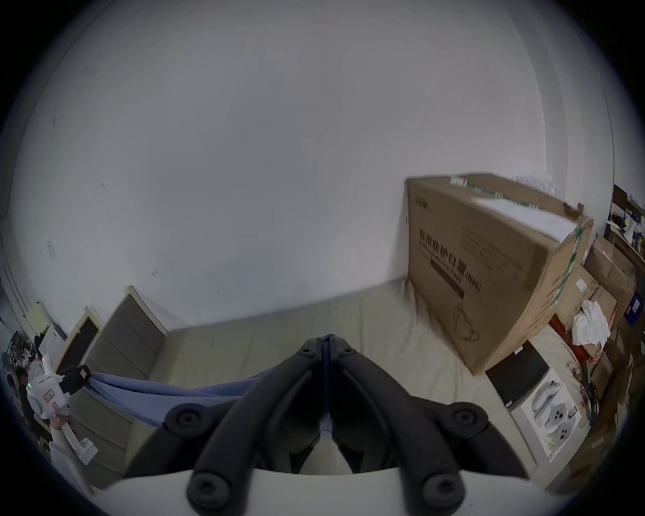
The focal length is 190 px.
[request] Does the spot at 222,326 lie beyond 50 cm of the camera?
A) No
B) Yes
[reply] B) Yes
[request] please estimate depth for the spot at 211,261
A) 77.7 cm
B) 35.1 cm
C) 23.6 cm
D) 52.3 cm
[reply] A) 77.7 cm
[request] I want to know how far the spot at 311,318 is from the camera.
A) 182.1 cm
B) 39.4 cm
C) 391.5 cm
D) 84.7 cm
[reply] D) 84.7 cm
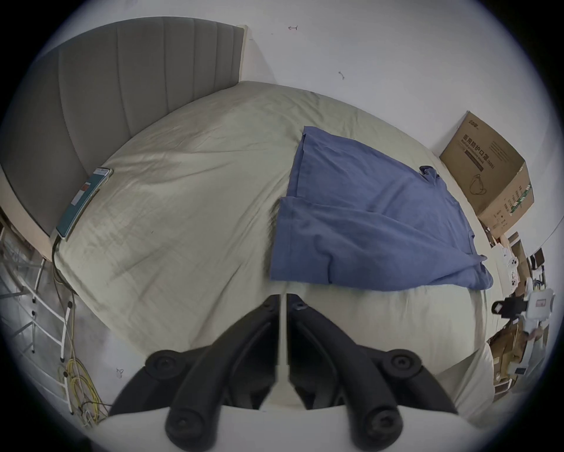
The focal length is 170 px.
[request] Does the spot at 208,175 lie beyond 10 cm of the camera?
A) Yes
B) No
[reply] A) Yes
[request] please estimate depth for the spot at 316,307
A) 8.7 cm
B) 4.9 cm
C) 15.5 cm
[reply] C) 15.5 cm
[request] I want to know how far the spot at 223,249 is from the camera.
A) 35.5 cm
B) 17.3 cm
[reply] B) 17.3 cm
